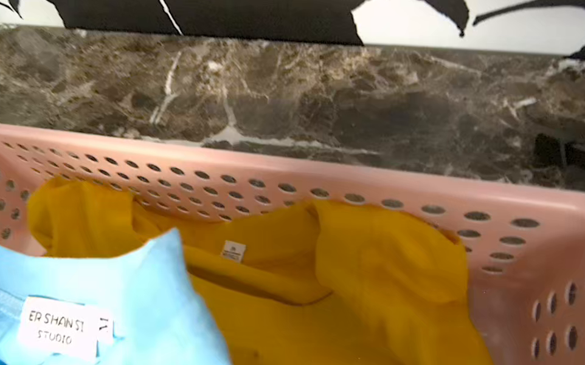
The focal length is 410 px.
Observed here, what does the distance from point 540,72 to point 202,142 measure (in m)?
0.21

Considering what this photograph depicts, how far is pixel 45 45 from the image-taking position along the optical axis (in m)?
0.39

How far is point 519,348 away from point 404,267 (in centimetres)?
6.0

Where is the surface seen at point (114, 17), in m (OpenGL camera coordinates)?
(-0.177, 0.153, -0.374)

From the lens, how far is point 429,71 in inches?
11.79

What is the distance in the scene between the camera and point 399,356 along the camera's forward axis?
0.20 m

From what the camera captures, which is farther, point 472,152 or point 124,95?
point 124,95

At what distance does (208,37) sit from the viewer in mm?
366

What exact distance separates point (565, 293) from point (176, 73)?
0.926 ft

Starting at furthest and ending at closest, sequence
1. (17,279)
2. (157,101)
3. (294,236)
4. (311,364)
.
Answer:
1. (157,101)
2. (294,236)
3. (311,364)
4. (17,279)

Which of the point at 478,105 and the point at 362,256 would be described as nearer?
the point at 362,256

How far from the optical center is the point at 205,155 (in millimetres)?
196

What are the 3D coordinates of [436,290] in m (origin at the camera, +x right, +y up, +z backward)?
(0.056, -0.042, -0.193)

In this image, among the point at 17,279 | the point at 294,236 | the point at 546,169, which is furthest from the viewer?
the point at 546,169

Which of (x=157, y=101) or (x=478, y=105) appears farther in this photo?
(x=157, y=101)

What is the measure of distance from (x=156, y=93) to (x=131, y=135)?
41 millimetres

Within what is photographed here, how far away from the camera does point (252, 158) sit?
0.19 meters

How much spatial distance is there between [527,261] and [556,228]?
0.096 feet

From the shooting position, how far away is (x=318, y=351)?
20.1 cm

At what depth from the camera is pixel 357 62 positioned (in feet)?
1.02

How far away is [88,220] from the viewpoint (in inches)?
9.13

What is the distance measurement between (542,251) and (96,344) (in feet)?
0.55

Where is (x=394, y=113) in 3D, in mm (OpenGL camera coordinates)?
(61, 42, -290)
